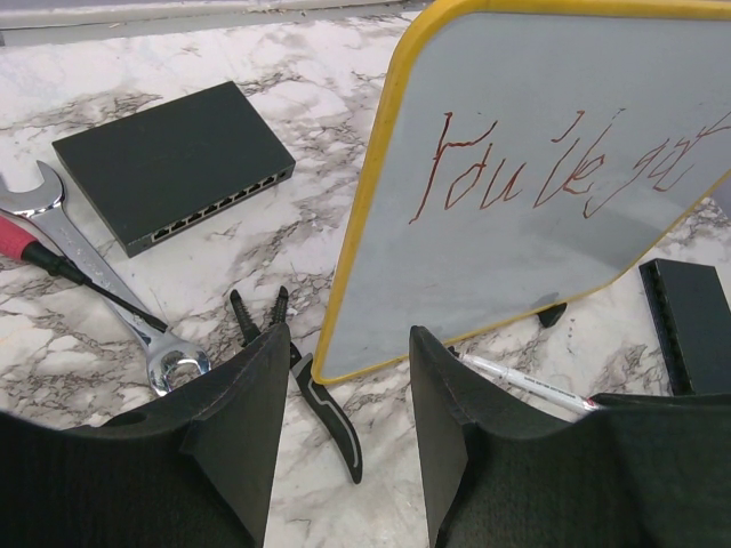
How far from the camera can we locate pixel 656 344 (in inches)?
19.70

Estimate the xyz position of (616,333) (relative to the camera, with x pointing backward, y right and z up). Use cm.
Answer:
(-48.5, 27.0, -5.9)

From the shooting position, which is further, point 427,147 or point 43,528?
point 427,147

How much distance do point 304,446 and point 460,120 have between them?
0.262 metres

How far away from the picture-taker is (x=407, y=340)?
0.345m

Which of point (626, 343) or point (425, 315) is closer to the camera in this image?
point (425, 315)

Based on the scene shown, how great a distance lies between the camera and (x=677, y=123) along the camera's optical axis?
26.1 centimetres

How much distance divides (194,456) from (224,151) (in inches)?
13.83

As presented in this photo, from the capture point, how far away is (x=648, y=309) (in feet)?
1.692

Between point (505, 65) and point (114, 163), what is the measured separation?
1.004 feet

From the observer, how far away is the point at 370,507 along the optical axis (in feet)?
1.107

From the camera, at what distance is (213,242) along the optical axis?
37.1cm

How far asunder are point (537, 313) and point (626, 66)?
0.294 meters

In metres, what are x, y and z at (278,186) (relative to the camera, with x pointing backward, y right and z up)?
(-0.410, -0.084, 0.085)

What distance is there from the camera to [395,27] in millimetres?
546

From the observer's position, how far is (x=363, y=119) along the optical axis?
474 millimetres

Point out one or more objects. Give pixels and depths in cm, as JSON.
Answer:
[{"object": "wrench", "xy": [69, 240], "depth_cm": 32.8}, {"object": "black switch box", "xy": [171, 160], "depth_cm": 36.0}, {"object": "red-handled screwdriver", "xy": [23, 240], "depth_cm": 30.7}]

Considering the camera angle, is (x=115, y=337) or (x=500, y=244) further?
(x=115, y=337)
